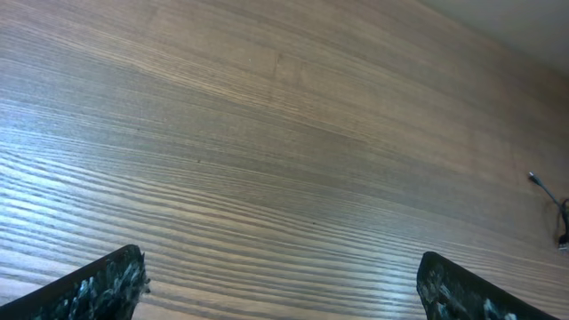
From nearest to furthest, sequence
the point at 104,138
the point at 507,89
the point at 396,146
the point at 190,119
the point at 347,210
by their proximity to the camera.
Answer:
the point at 104,138, the point at 190,119, the point at 347,210, the point at 396,146, the point at 507,89

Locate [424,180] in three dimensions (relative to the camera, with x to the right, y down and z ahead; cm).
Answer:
(20.6, 2.8, 42.5)

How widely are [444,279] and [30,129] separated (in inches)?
13.15

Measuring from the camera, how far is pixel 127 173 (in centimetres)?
27.7

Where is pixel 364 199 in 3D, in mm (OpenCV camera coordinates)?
(103, 50, 372)

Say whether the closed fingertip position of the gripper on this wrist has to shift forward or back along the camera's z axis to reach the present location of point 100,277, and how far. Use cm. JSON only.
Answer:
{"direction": "back", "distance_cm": 2.2}

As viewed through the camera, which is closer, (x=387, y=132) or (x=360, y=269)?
(x=360, y=269)

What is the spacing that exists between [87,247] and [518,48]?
0.952m

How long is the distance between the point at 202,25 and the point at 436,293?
39.0 cm

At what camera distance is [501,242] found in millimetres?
442

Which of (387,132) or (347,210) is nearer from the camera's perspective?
(347,210)

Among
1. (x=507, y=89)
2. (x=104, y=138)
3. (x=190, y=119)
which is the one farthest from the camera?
(x=507, y=89)

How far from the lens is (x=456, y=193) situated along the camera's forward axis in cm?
44.2

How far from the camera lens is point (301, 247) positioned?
0.317 metres

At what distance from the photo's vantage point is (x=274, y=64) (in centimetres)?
39.4

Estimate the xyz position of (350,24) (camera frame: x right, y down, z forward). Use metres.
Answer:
(0.112, -0.233, 0.490)

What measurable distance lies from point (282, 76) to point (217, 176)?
0.171 meters

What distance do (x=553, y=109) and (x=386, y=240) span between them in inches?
24.66

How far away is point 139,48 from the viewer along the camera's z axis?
0.327 m

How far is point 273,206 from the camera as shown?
1.054ft

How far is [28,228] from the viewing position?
0.769 feet

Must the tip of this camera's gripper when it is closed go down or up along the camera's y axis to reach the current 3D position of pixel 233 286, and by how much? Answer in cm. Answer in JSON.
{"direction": "down", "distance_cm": 8.8}

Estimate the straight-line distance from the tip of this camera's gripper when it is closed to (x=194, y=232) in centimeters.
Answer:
20.9

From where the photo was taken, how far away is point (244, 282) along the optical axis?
0.283 meters

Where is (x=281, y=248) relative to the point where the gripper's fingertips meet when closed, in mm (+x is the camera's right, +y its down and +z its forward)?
(-3, 60, 213)

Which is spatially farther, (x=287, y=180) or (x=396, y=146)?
(x=396, y=146)

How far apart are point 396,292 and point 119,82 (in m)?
0.395
